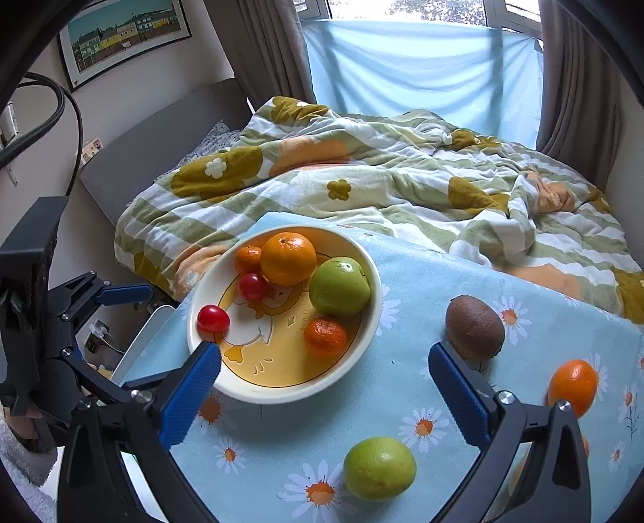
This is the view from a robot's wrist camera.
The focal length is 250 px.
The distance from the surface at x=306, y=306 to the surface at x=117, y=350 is 48 inches.
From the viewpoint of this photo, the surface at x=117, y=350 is 34 inches away.
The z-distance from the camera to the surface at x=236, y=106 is 46 inches.
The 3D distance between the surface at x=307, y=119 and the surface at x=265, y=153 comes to 9 inches.
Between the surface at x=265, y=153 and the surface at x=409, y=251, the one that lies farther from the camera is the surface at x=265, y=153.
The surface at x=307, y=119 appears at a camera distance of 31 inches.
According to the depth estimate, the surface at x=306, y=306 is 10 inches from the camera.
